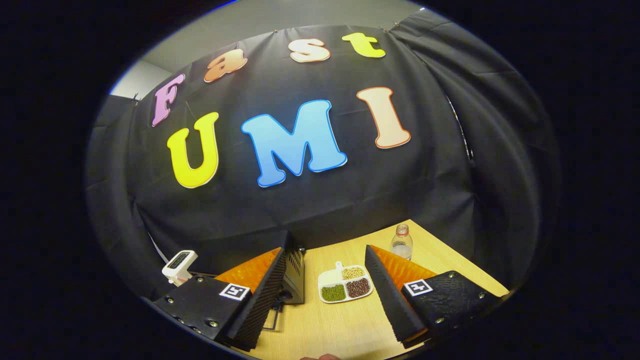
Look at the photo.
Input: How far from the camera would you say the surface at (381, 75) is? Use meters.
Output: 0.518 meters
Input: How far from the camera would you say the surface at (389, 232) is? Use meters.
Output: 0.608 meters
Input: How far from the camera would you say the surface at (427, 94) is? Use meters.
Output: 0.523 meters
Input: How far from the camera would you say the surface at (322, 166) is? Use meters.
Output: 0.562 meters
